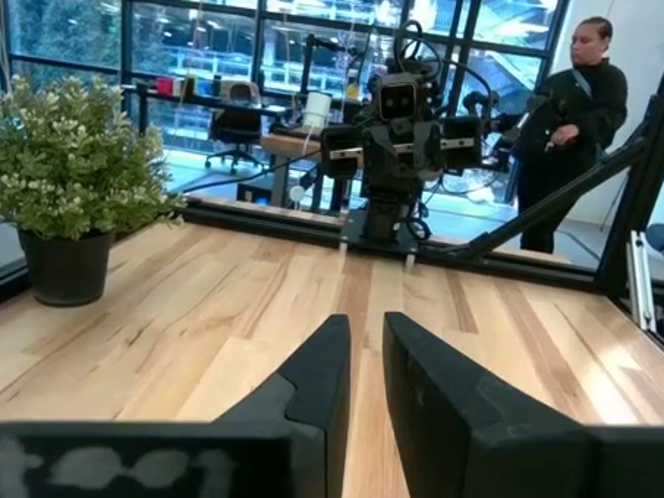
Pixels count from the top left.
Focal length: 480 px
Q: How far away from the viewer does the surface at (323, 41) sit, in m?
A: Depth: 3.854 m.
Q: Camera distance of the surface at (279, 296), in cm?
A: It's 57.2 cm away.
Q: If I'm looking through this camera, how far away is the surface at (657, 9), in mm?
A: Its depth is about 3411 mm.
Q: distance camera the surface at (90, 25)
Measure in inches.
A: The surface at (90, 25) sits about 164.7 in away.
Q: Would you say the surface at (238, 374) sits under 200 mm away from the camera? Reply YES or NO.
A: NO
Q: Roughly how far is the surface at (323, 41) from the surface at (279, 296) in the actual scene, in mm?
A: Close to 3714 mm.
